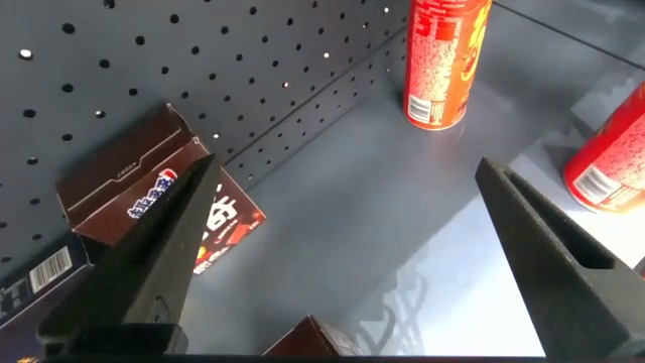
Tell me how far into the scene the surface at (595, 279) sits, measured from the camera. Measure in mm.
roughly 72mm
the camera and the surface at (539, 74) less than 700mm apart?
yes
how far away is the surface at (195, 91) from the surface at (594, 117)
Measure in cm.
roughly 37cm
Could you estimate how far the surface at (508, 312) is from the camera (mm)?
roughly 262mm
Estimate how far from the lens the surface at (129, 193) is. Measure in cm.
roughly 20cm
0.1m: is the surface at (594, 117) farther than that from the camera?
yes
